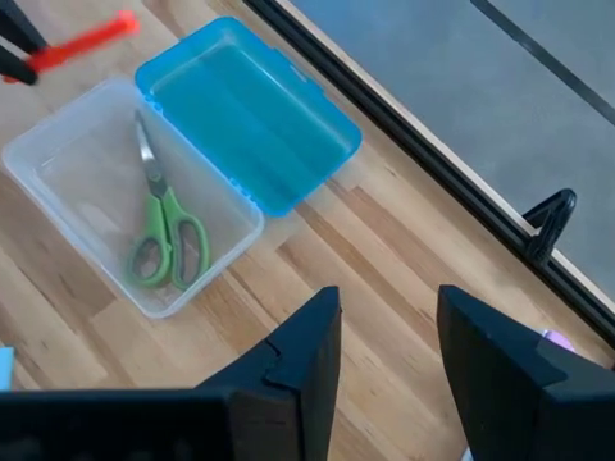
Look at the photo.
For this image, determine the depth of the point at (308, 71). Answer in a sentence.
Answer:
The depth of the point at (308, 71) is 49 cm.
How much further from the camera does the point at (434, 393) appear to be than the point at (572, 363)? Answer in a sentence.
Answer:
The additional distance from the camera to the point at (434, 393), beyond the point at (572, 363), is 33 cm.
distance the point at (560, 22) and the point at (368, 214)
Answer in a sentence.
Answer:
Going straight from the point at (560, 22) to the point at (368, 214) covers 178 cm.
Which is at less depth: the point at (57, 428) or the point at (290, 254)? Answer in a sentence.
Answer:
In this photo, of the point at (57, 428) and the point at (290, 254), the one closer to the camera is the point at (57, 428).
